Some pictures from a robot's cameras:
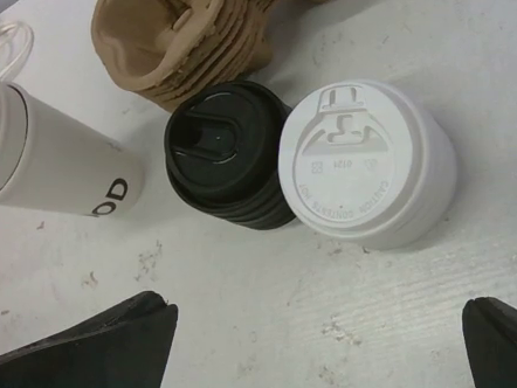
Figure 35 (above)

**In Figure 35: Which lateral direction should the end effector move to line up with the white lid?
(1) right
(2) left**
1

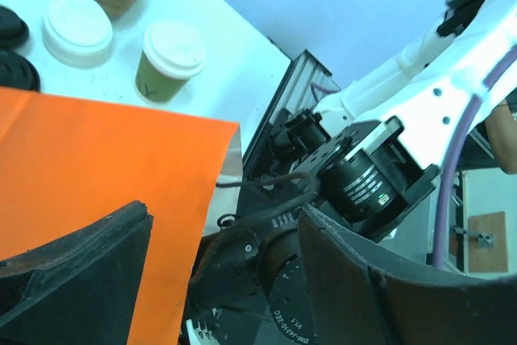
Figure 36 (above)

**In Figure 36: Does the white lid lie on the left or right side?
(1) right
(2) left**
2

